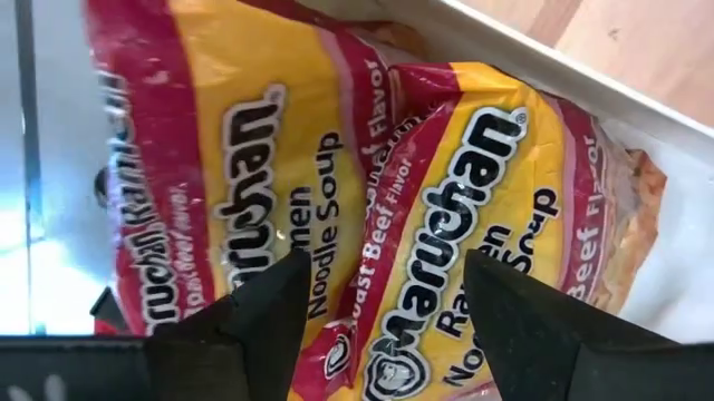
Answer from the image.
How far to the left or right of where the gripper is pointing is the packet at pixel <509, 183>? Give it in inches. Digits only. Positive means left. -1.2
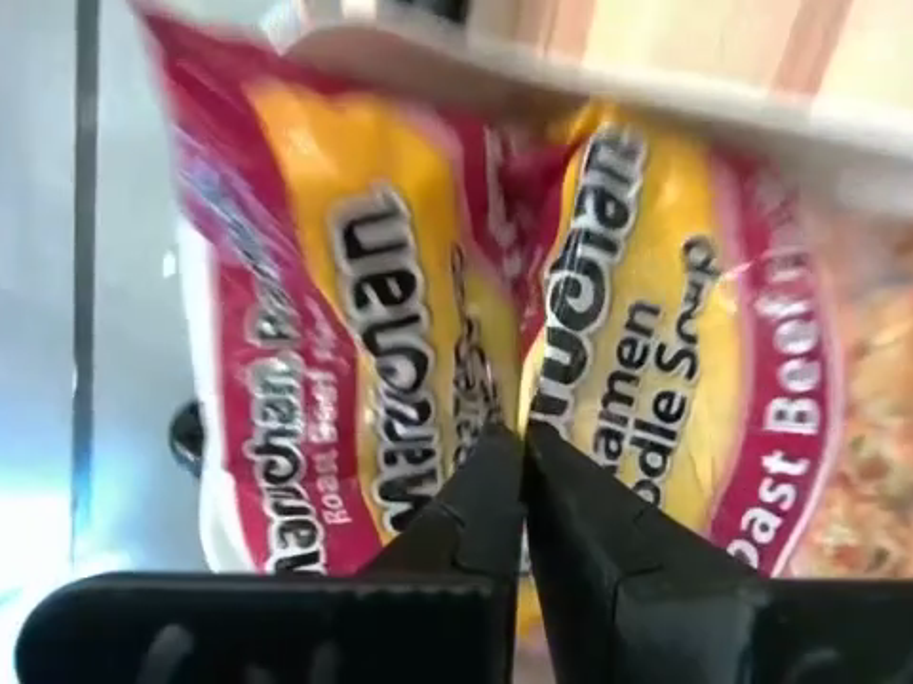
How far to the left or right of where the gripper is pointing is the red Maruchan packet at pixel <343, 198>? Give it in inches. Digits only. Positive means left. +1.3
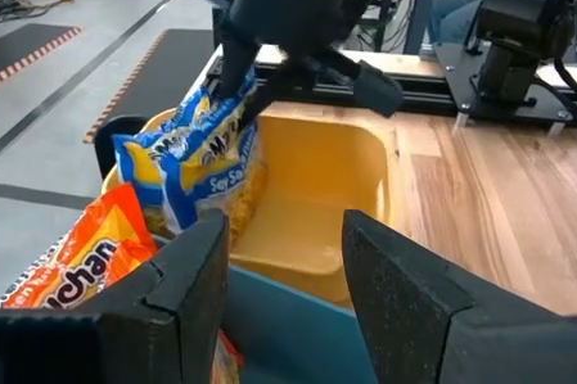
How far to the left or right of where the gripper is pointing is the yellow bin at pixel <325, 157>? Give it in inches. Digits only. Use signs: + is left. -2.2
